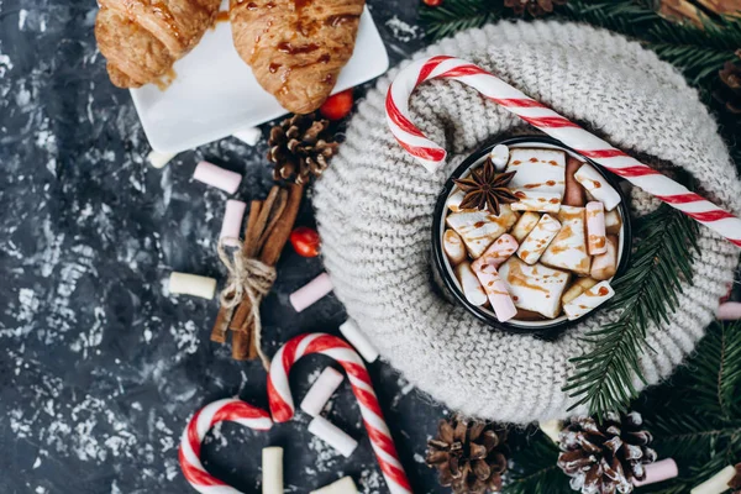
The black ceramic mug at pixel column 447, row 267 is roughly 8.2 cm across.
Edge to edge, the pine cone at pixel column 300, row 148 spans 3.4 cm.
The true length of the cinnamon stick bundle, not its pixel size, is 8.6 cm.
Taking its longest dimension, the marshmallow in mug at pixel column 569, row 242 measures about 2.5 cm.
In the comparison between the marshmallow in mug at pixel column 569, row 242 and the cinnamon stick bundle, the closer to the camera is the marshmallow in mug.
